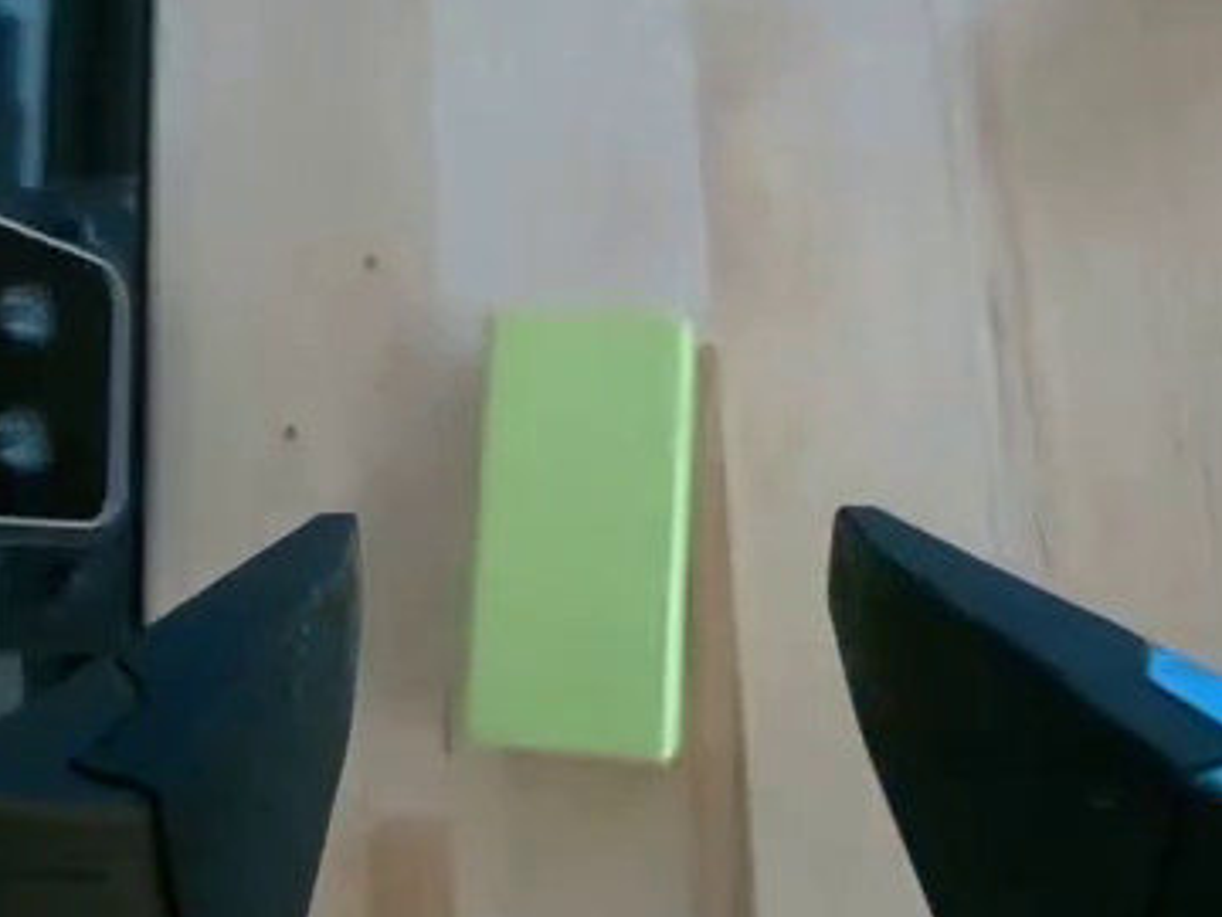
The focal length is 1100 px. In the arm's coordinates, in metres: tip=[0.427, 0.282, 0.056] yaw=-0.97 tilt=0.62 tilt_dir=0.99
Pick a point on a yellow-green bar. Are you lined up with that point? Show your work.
Yellow-green bar: pixel (585, 534)
Going straight down, the gripper lands at: (658, 567)
Gap right in the image ≈ -0.010 m
Gap up in the image ≈ 0.005 m
Image right, in the arm's axes = (cos(yaw), sin(yaw)) = (cos(-0.97), sin(-0.97)) = (0.565, -0.825)
Image up, in the arm's axes = (-sin(yaw), cos(yaw)) = (0.825, 0.565)
Move = gap right * image right + gap up * image up = -0.010 * (0.565, -0.825) + 0.005 * (0.825, 0.565) = (-0.002, 0.011) m
Target = tip + move = (0.427, 0.282) + (-0.002, 0.011) = (0.425, 0.293) m
Length of the move = sqrt((-0.002)^2 + 0.011^2) = 0.011 m
Lined up (within 0.02 m)? 0.011 < 0.02, so yes
